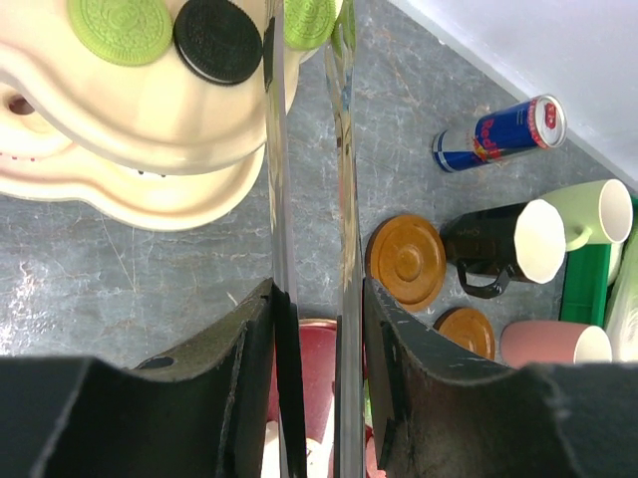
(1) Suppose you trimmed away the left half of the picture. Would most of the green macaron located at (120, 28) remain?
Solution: no
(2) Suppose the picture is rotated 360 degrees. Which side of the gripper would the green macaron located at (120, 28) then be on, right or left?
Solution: left
